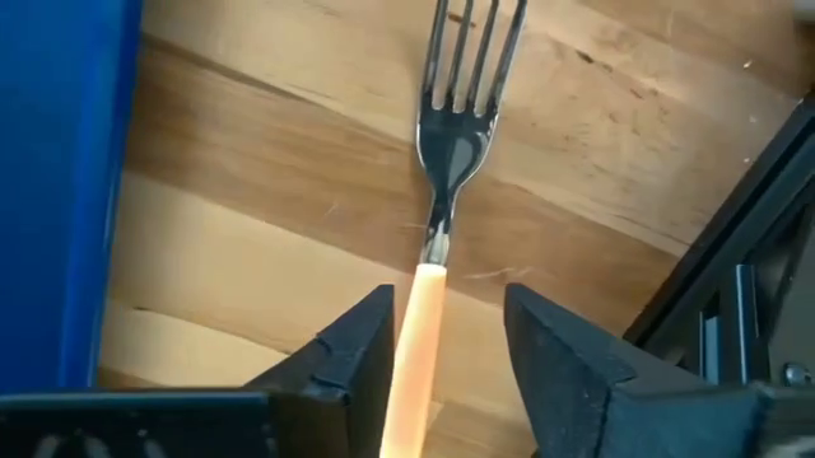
<question>How far to the left or right of where the gripper is pointing is the black frame rail at <731, 305>?</question>
<answer>91 mm to the right</answer>
<question>How far to the left or right of where the gripper is pointing is the orange handle at <417, 333>?</question>
<answer>10 mm to the left</answer>
<question>Is the separation between the fork at <448, 140> and the tool tip below 20 mm? Return a boolean.</question>
<answer>false</answer>
<question>Find how much the orange handle at <417, 333> is above or below the end effector axis, per the wrist camera.</question>
<answer>34 mm down</answer>
<question>The black frame rail at <731, 305> is how far from the camera?</question>
<answer>131 mm</answer>
<question>Find the gripper-frame vertical offset from the pointing axis to the black frame rail at <731, 305>.</question>
<answer>14 mm down</answer>
<question>Looking down the gripper's axis, how far ahead of the tips is the orange handle at <417, 333>?</question>
<answer>33 mm</answer>
